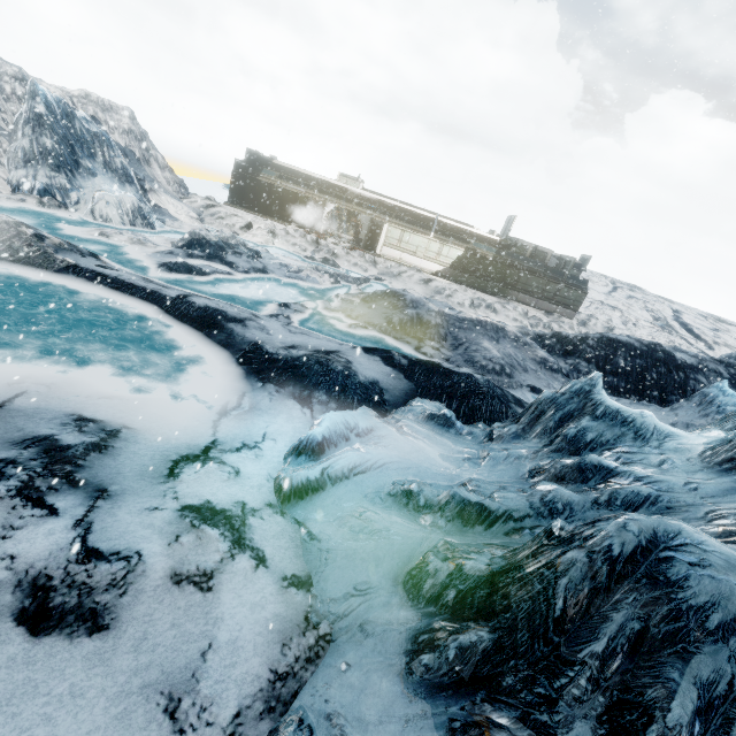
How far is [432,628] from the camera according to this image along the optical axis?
4125mm

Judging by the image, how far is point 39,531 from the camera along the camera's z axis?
4477 millimetres

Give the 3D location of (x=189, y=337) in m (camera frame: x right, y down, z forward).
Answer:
(-5.33, -0.91, 10.98)

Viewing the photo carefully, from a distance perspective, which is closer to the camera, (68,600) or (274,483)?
(68,600)

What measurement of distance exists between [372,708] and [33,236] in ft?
54.4

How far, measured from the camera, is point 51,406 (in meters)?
6.80

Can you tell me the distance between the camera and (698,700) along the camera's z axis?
2547 millimetres

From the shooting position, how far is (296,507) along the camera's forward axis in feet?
20.3

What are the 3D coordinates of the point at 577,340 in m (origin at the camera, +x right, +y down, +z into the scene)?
(12.29, -1.58, 21.55)

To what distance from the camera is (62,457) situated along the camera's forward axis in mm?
5641

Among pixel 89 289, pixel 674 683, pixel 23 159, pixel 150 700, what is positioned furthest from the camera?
pixel 23 159

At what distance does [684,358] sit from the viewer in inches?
882

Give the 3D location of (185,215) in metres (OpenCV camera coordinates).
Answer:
(-12.51, -10.46, 25.27)

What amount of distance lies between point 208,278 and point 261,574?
14.3m

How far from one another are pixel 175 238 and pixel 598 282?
175ft

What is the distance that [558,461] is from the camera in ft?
19.3

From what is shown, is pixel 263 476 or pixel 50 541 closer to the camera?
pixel 50 541

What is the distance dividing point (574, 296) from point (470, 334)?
1937 cm

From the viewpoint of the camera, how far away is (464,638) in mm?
3715

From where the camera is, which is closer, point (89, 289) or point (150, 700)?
point (150, 700)

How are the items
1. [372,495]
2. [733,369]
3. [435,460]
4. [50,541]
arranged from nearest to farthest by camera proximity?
[50,541], [372,495], [435,460], [733,369]

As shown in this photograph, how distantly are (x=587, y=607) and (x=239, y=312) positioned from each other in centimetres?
1220

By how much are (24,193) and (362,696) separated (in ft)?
81.9
